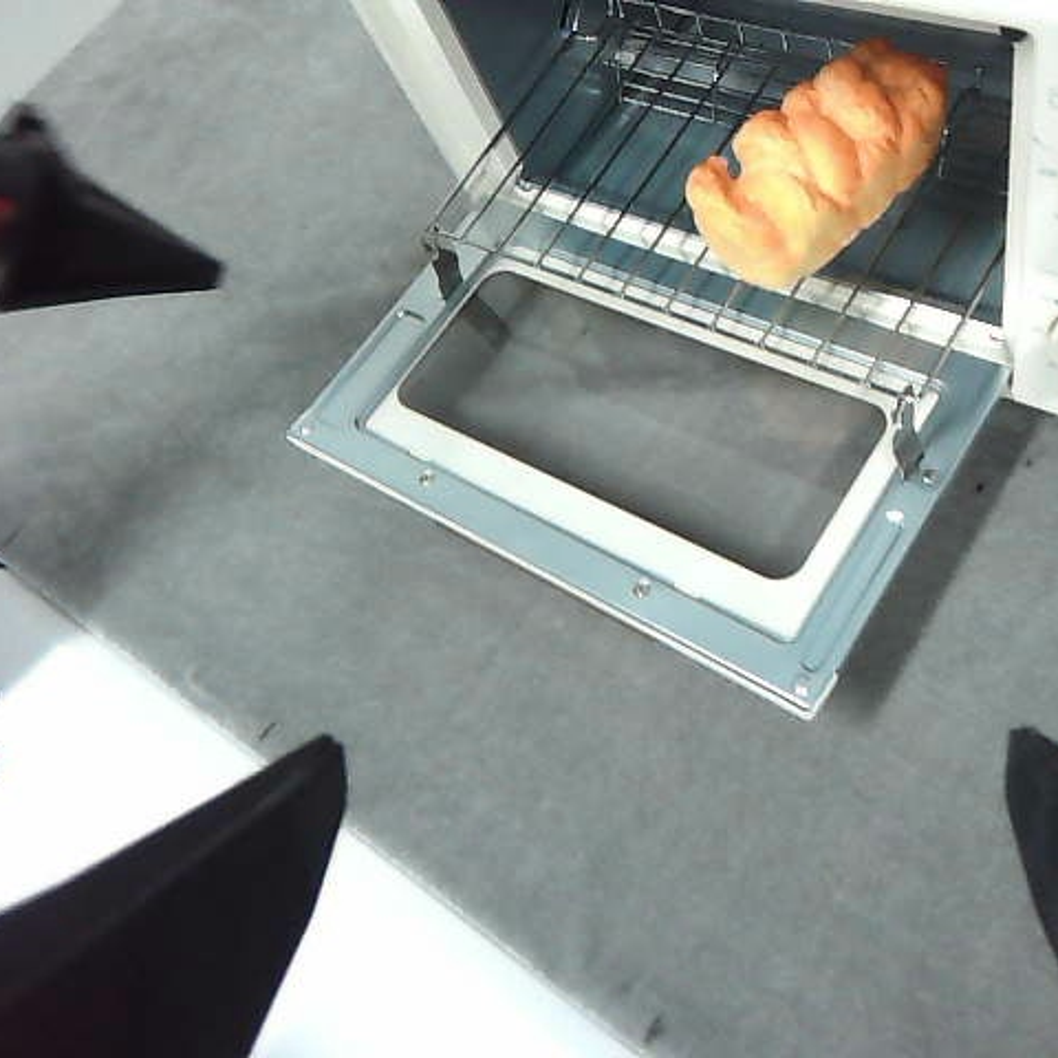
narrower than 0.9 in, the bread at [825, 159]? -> No.
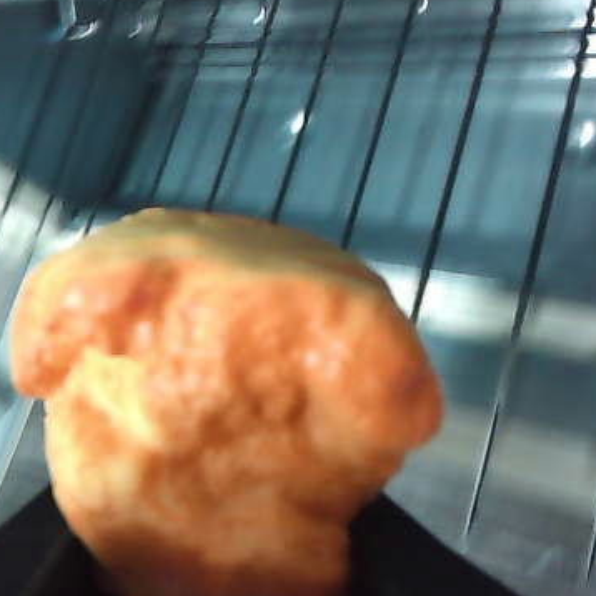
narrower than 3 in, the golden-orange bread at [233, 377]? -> Yes.
